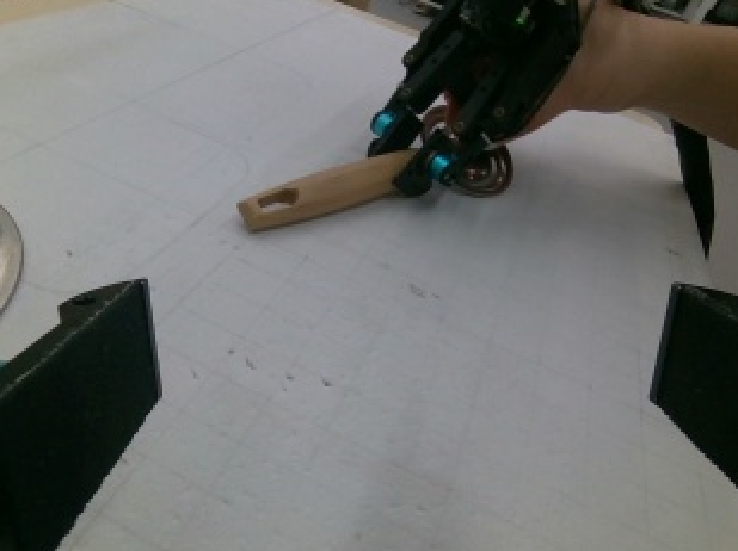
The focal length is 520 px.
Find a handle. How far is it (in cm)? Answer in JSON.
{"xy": [326, 194], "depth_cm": 27.7}
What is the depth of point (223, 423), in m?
0.181
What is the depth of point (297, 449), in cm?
18.0
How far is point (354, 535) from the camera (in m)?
0.162
